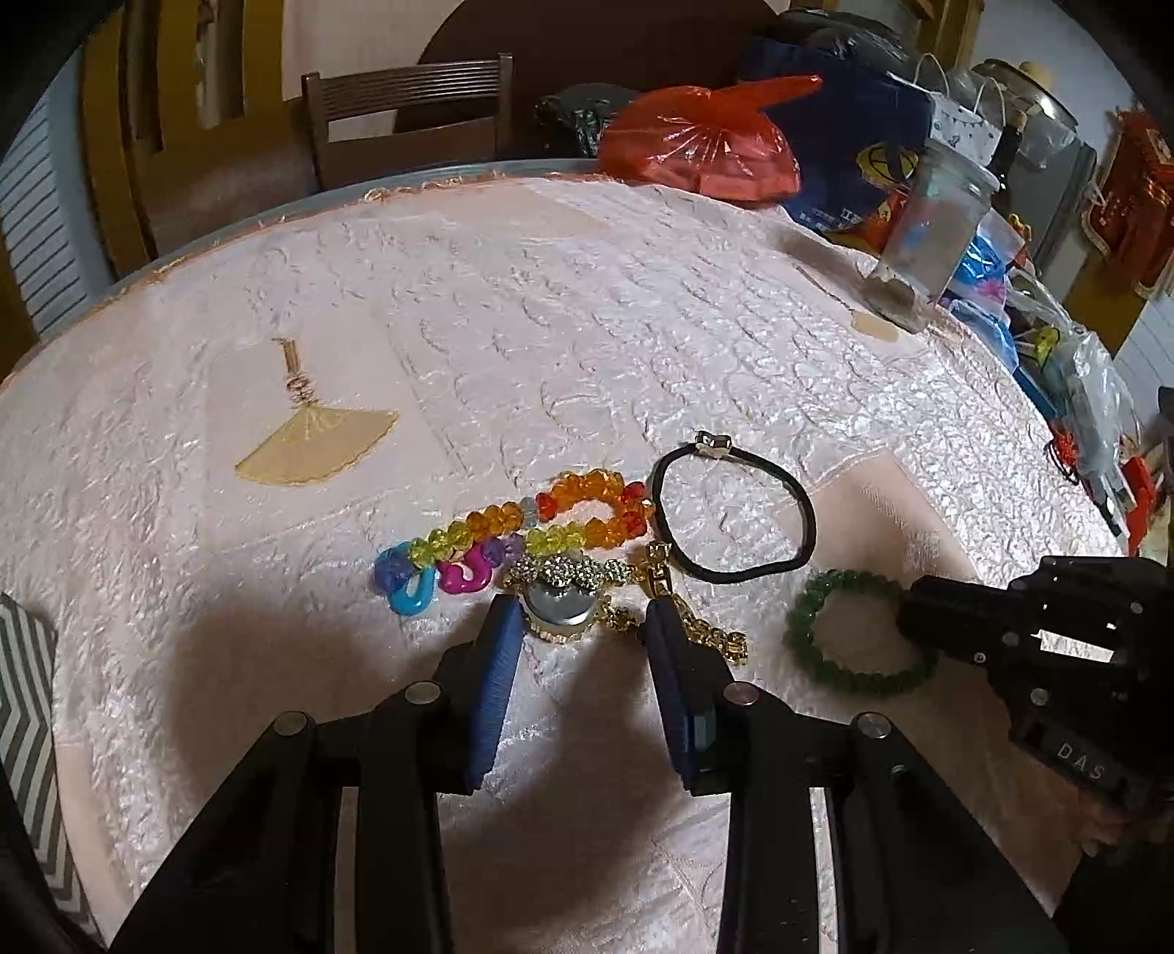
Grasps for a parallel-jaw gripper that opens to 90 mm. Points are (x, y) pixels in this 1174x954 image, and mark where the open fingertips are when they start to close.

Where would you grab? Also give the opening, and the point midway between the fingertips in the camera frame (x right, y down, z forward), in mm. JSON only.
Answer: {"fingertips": [[693, 462], [738, 437]], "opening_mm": 29, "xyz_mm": [52, -17, 175]}

